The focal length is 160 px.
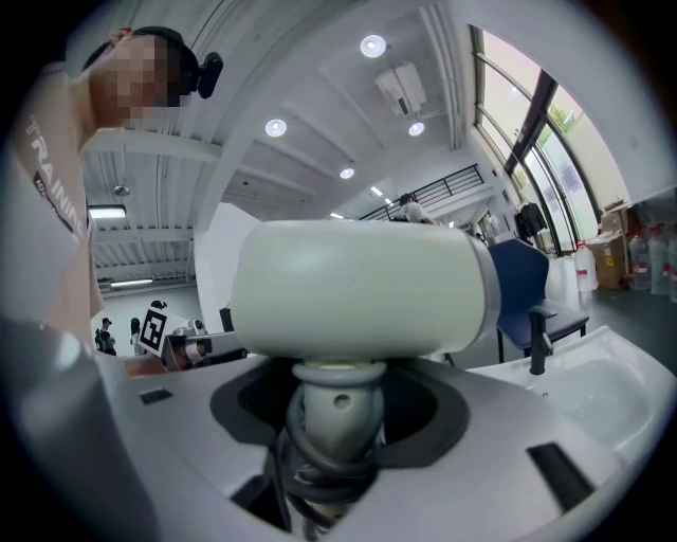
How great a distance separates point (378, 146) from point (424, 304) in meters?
7.572

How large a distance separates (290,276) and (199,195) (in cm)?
264.4

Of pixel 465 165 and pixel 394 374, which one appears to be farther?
pixel 465 165

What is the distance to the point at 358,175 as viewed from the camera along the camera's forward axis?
251.68 inches

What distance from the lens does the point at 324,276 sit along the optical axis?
0.063 meters

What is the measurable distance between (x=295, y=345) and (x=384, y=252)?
56 millimetres

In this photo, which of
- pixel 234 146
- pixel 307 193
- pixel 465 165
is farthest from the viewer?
pixel 307 193

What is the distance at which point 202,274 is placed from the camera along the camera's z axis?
2.071 meters

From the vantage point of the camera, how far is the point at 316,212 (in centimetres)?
773.8

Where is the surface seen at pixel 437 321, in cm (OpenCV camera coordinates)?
(4.2, 2.1, 6.1)

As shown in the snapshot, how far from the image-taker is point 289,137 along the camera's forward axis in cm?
414.7

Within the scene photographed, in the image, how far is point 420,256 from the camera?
0.066 metres

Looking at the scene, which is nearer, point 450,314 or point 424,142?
point 450,314

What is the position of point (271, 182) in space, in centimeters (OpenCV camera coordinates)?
(-286.6, -373.2, 578.5)

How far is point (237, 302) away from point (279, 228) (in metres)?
0.039

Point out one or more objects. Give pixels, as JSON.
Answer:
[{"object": "dark cord", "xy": [312, 466]}]

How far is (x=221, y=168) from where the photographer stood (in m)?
1.267

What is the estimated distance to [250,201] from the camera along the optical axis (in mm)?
6461
